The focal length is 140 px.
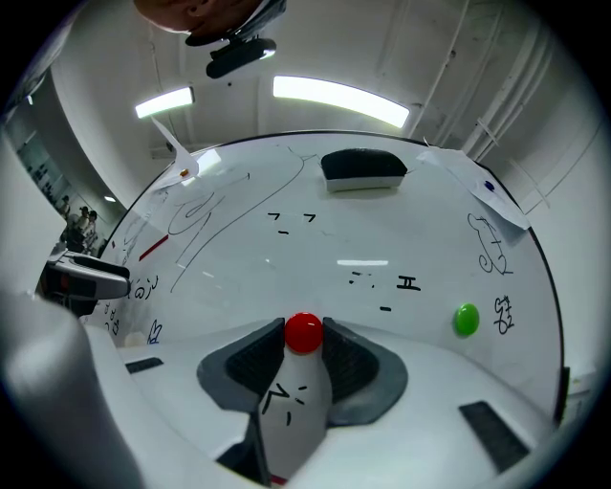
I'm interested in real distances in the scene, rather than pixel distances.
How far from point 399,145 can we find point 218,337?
471 millimetres

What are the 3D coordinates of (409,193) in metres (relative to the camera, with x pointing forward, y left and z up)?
(0.174, -0.149, 0.073)

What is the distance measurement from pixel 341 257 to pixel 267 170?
211mm

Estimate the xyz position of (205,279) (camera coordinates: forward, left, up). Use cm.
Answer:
(13.8, 11.0, -3.9)

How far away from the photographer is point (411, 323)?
94 millimetres

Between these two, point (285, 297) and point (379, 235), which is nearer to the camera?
point (285, 297)

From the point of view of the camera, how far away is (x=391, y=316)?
0.101 meters

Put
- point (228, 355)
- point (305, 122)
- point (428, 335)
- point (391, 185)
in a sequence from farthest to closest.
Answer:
point (305, 122) → point (391, 185) → point (428, 335) → point (228, 355)

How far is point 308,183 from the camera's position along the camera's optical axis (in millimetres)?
206

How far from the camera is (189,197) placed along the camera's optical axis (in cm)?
24.0

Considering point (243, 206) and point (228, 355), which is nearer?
point (228, 355)

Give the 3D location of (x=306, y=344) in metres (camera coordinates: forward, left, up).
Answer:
(0.102, -0.001, -0.080)

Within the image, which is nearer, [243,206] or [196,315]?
[196,315]

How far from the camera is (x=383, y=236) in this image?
14.2 centimetres

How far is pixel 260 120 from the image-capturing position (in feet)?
5.607

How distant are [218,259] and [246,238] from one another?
40 mm

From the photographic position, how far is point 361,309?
107 mm

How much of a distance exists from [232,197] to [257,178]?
56mm

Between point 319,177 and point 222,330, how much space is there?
0.231 metres

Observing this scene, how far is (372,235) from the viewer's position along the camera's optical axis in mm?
144

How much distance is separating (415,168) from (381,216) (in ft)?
0.542

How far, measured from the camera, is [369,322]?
10.1 centimetres

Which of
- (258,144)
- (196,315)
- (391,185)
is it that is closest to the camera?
(196,315)
